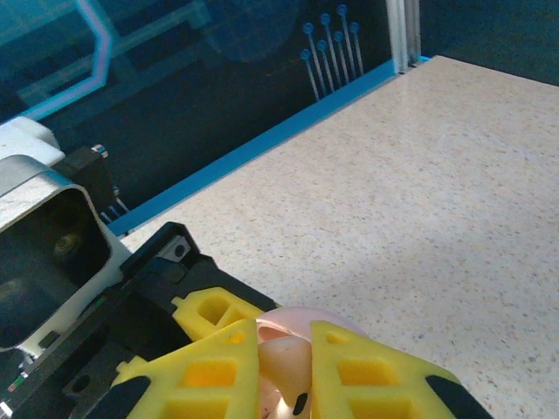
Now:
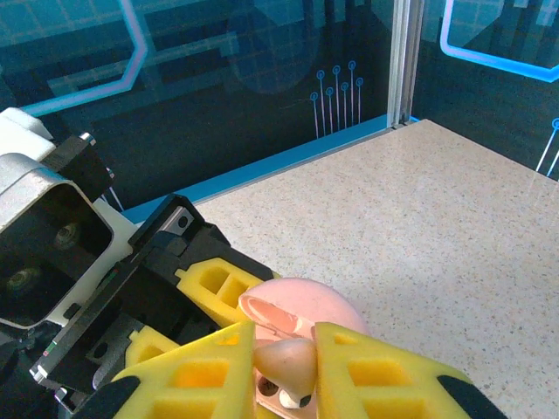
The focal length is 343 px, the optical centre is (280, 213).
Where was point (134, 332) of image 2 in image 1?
moved
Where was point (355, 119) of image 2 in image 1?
[358, 71]
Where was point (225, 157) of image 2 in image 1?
[222, 138]
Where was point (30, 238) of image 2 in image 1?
on the gripper
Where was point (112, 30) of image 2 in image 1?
[68, 24]
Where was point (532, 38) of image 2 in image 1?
out of view
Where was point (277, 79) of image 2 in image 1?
[260, 43]
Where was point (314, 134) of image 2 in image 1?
[314, 97]
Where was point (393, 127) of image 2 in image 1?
[401, 71]
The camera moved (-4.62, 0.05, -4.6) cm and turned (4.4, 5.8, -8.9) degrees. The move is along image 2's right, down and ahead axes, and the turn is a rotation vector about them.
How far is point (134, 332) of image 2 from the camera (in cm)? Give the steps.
Same point in image 1: it moved, so can't triangulate
Depth ≈ 12.6 cm
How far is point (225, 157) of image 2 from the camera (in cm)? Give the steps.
Same point in image 1: (222, 138)
Lens distortion: small
Without the rotation = (222, 138) rotated by (-4.4, -5.8, 8.9) degrees = (197, 153)
Shift in x = 197 − 225 = -28 px
Pixels from centre = 197 − 280 = -83 px
Depth = (focal length × move right − pixels from centre × move ahead) / shift = (343 × (-4.62) − (-83) × (-4.6)) / (-28) = (-1584.66 − 381.8) / (-28) = -1966.46 / (-28) = 70.2 cm
